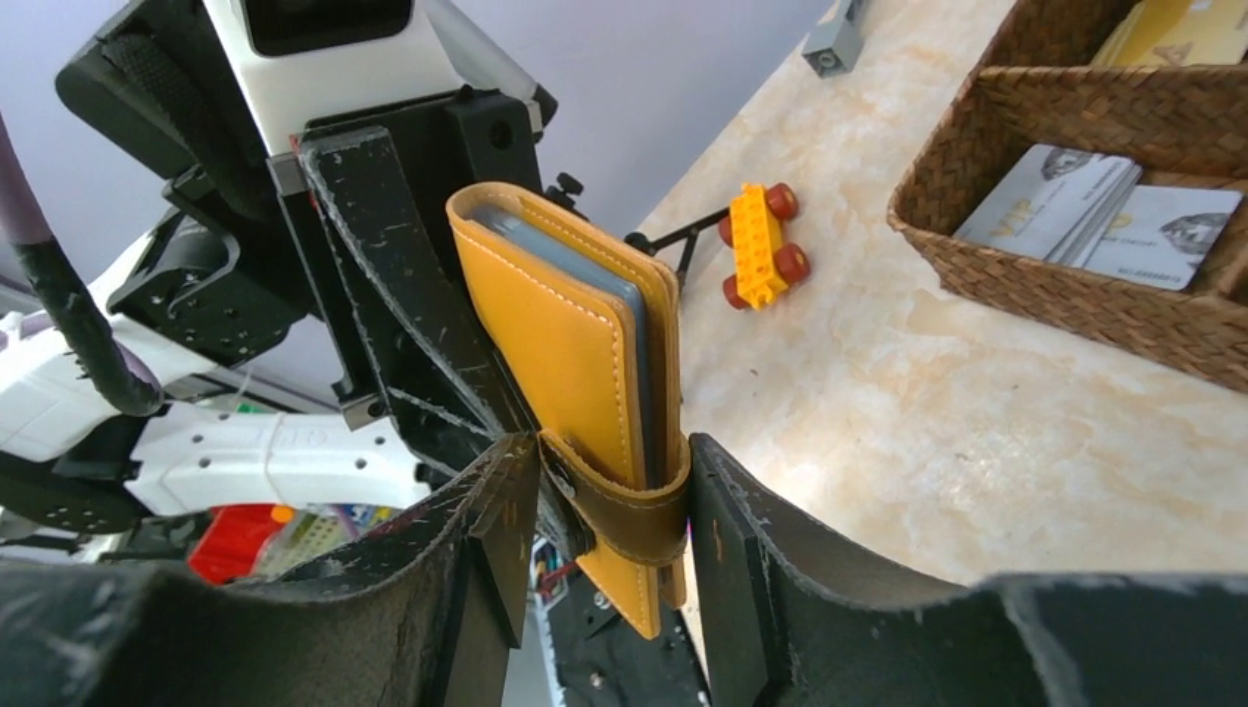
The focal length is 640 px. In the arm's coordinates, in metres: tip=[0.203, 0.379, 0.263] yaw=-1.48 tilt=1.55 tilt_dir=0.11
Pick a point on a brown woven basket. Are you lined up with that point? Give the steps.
Brown woven basket: at (1163, 117)
Going straight down, the gripper lands at: (607, 445)
Error right in the picture ~ 0.162 m
Error up in the picture ~ 0.181 m
Picture right, in the arm's axes = (cos(yaw), sin(yaw)) = (cos(-1.48), sin(-1.48)) = (0.091, -0.996)
Picture up, in the arm's axes = (-sin(yaw), cos(yaw)) = (0.996, 0.091)
Move = error right * picture right + error up * picture up = 0.162 * (0.091, -0.996) + 0.181 * (0.996, 0.091) = (0.195, -0.145) m
Goal = tip + move = (0.203, 0.379) + (0.195, -0.145) = (0.398, 0.234) m
Distance to move = sqrt(0.195**2 + (-0.145)**2) = 0.243 m
Lined up (within 0.02 m)? 0.243 >= 0.02, so no
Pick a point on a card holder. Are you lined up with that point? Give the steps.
Card holder: at (583, 330)
Going straight down, the gripper lands at: (607, 445)
Error right in the picture ~ 0.025 m, after correcting for the viewing angle (in raw pixels, the point is left of the landing spot)
Error up in the picture ~ 0.001 m
Picture right, in the arm's axes = (cos(yaw), sin(yaw)) = (cos(-1.48), sin(-1.48)) = (0.091, -0.996)
Picture up, in the arm's axes = (-sin(yaw), cos(yaw)) = (0.996, 0.091)
Move = error right * picture right + error up * picture up = 0.025 * (0.091, -0.996) + 0.001 * (0.996, 0.091) = (0.003, -0.025) m
Goal = tip + move = (0.203, 0.379) + (0.003, -0.025) = (0.206, 0.354) m
Distance to move = sqrt(0.003**2 + (-0.025)**2) = 0.025 m
Lined up (within 0.02 m)? 0.025 >= 0.02, so no
